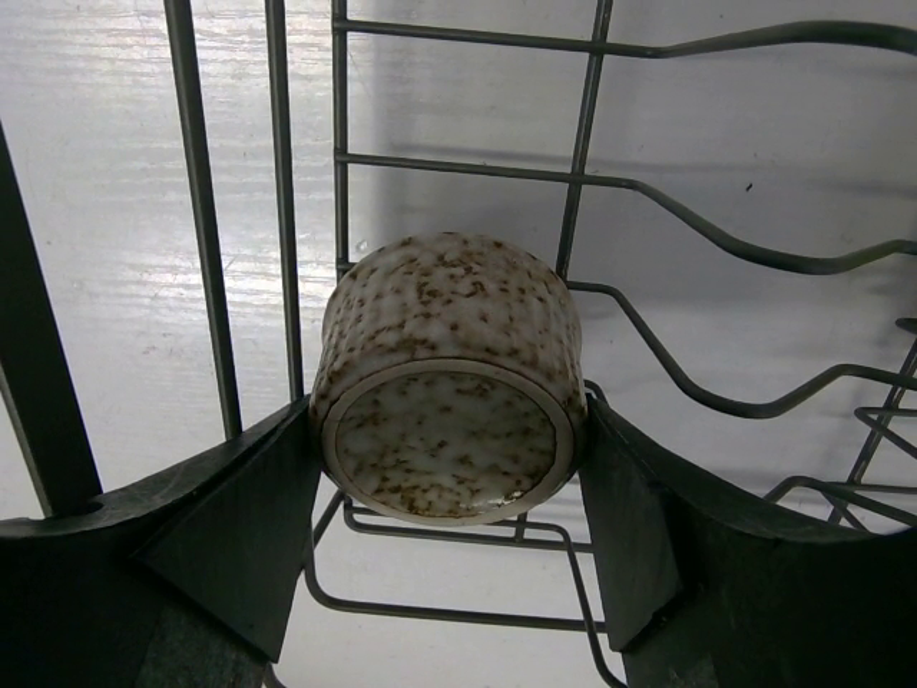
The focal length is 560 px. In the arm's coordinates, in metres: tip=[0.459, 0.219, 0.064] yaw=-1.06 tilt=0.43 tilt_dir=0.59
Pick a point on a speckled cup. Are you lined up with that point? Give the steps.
Speckled cup: pixel (447, 376)
Where the gripper would land: (449, 411)
Error right in the picture ≈ 0.002 m
Error up in the picture ≈ 0.025 m
Picture right, in the arm's axes = (cos(yaw), sin(yaw)) = (cos(-1.06), sin(-1.06)) = (0.489, -0.872)
Picture up, in the arm's axes = (-sin(yaw), cos(yaw)) = (0.872, 0.489)
Move = error right × picture right + error up × picture up = 0.002 × (0.489, -0.872) + 0.025 × (0.872, 0.489) = (0.023, 0.010) m
Target = tip + move = (0.459, 0.219) + (0.023, 0.010) = (0.482, 0.229) m
Distance to move = √(0.023² + 0.010²) = 0.025 m
Lined up (within 0.02 m)? 0.025 ≥ 0.02, so no
